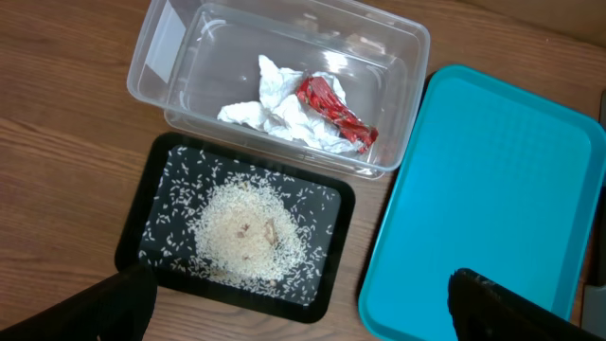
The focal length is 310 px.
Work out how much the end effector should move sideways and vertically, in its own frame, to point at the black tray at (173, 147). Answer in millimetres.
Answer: 179 left and 84 down
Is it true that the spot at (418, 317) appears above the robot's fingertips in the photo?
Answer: no
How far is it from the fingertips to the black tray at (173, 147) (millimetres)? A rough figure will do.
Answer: 379
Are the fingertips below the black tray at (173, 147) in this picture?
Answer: yes
